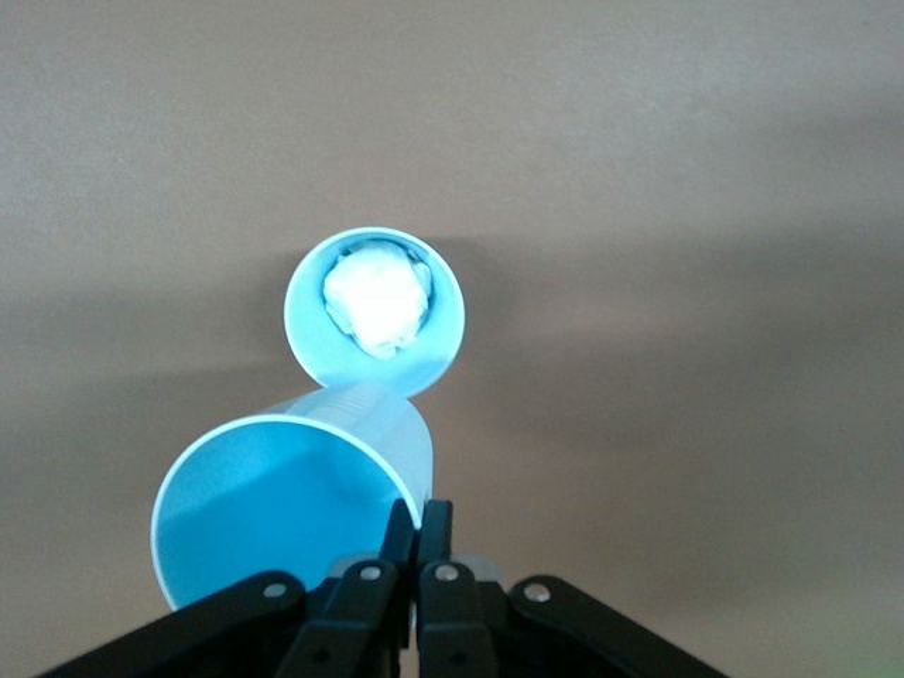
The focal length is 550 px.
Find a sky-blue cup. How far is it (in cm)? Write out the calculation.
Pixel: (331, 356)
Edges: (285, 296), (463, 320)
Size in the image = √((463 - 285)² + (320 - 296)²) = 180 px
Real size ≈ 8.2 cm
Distance = focal length × real size / size in the image = 550 × 8.2 / 180 = 25.1 cm
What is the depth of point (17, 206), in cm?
28.4
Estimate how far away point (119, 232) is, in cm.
29.2
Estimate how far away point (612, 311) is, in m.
0.329
